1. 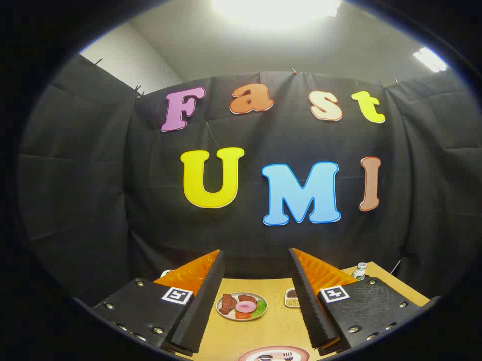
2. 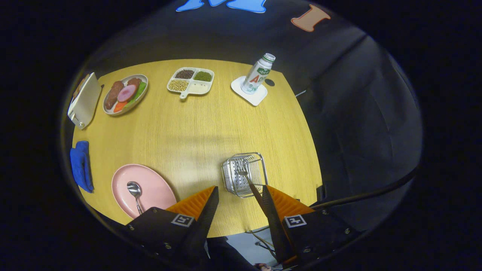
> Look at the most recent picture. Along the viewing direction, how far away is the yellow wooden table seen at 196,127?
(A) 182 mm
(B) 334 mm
B
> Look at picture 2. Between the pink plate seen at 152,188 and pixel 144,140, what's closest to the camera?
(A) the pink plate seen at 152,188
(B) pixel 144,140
A
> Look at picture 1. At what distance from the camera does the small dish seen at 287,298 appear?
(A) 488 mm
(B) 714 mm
A
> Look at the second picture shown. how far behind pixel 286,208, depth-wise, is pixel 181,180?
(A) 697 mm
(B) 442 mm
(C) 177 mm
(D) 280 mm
C
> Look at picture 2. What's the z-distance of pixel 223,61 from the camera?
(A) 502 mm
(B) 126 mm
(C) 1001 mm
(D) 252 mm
A
